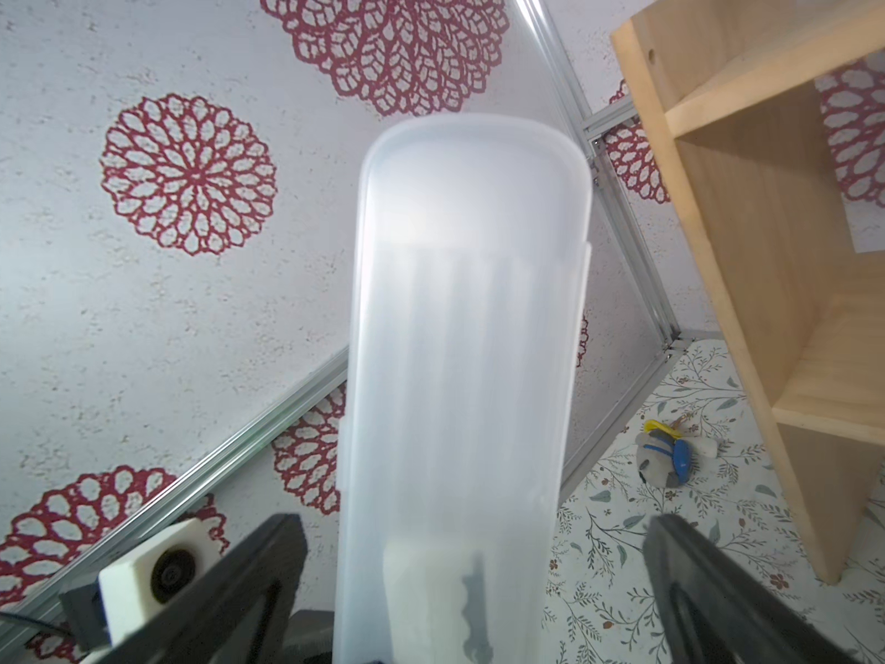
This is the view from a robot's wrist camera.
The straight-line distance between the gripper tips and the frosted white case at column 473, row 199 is 0.093 m.
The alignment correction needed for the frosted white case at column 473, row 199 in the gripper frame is 0.001 m to the left and 0.068 m up.
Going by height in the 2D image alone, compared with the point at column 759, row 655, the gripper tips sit higher.
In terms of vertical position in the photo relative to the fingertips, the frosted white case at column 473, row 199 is further up.
